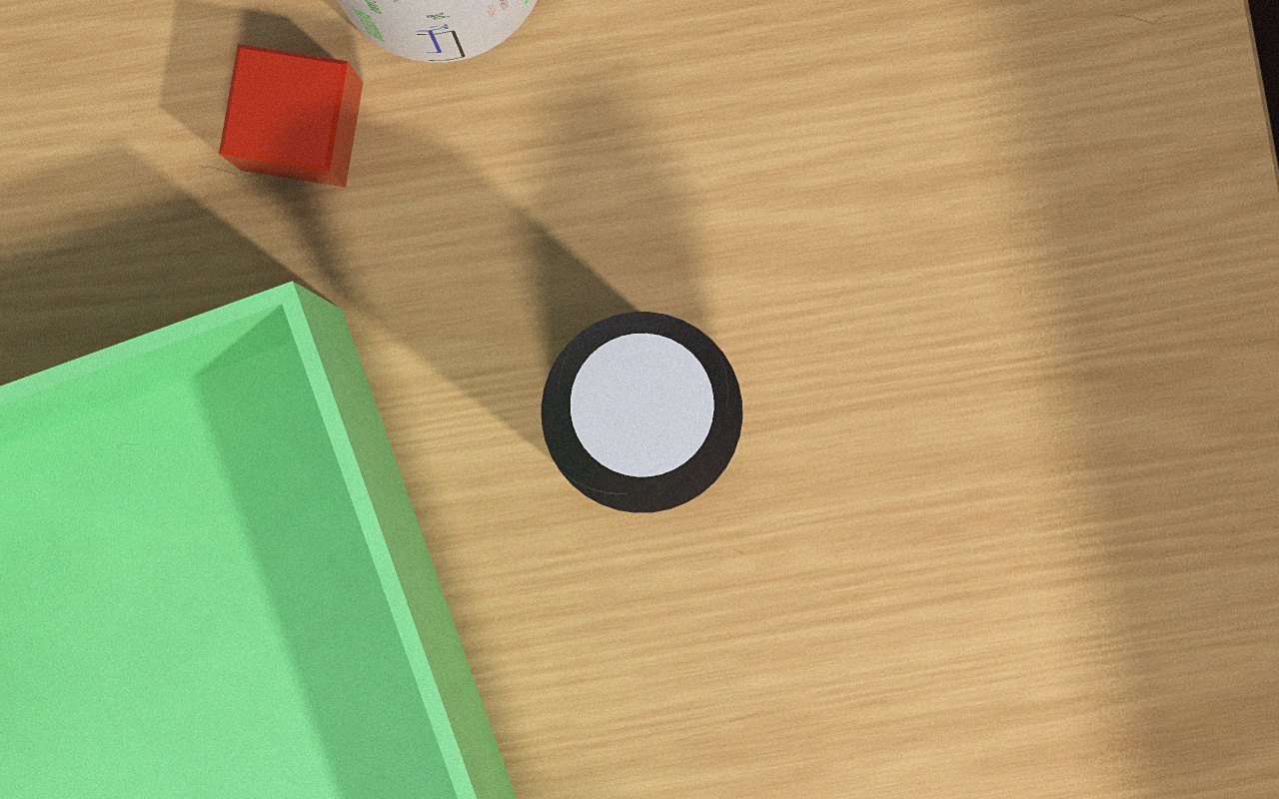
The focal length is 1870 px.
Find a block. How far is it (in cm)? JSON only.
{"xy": [291, 115], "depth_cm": 49.8}
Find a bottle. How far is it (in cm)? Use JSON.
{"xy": [641, 411], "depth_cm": 39.0}
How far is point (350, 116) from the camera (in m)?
0.52
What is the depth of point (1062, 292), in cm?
52.5
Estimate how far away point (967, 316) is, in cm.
52.5
